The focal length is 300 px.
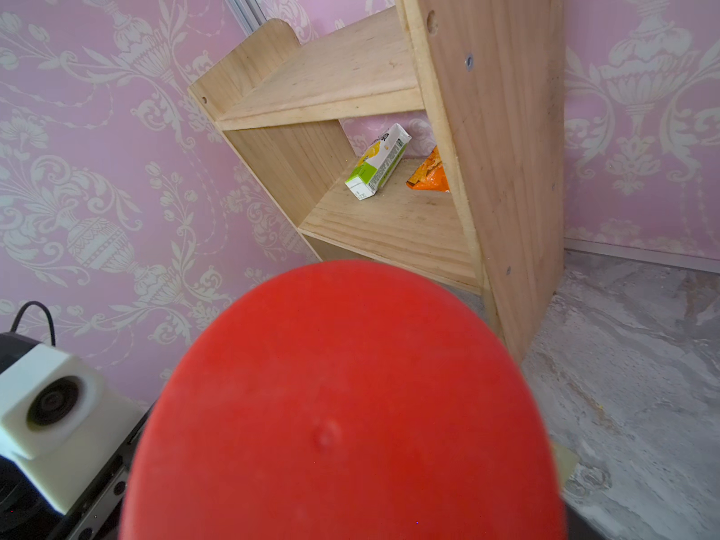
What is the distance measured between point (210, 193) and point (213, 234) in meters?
0.08

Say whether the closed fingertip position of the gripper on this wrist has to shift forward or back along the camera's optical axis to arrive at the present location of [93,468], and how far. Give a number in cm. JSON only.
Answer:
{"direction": "forward", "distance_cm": 6.5}

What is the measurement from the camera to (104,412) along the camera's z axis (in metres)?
0.16

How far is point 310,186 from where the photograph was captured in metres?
0.59

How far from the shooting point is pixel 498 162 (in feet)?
0.86

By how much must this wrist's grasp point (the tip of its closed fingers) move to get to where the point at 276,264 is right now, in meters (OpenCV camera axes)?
(-0.213, -0.064, 0.677)

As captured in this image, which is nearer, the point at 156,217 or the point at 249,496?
the point at 249,496

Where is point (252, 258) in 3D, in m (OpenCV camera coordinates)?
(-0.261, -0.026, 0.724)

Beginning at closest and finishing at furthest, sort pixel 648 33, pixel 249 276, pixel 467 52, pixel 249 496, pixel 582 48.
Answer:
pixel 249 496, pixel 467 52, pixel 648 33, pixel 582 48, pixel 249 276

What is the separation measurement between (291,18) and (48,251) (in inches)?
22.30

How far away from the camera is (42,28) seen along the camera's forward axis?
16.14 inches

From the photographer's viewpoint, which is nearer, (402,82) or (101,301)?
(402,82)

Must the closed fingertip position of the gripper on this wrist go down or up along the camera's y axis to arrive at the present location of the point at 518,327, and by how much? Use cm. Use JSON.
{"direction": "down", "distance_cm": 2.4}

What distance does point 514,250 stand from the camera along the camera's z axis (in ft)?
1.10

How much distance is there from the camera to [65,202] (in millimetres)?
468

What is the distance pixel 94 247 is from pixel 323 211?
15.88 inches

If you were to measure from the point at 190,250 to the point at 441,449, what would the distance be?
26.79 inches

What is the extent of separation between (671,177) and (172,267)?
82.2 cm

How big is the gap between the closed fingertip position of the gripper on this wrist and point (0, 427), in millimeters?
131

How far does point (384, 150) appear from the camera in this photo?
52.3cm

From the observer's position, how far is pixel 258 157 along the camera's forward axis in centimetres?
50.1

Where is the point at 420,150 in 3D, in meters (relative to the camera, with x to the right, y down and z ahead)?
(0.122, -0.225, 0.615)

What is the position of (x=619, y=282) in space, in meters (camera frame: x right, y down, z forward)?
(0.402, 0.018, 0.485)

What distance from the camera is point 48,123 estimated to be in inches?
17.15

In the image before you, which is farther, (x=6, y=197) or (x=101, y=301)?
(x=101, y=301)

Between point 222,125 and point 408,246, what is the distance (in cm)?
31.9

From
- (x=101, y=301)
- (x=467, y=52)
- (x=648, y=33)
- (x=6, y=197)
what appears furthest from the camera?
(x=101, y=301)
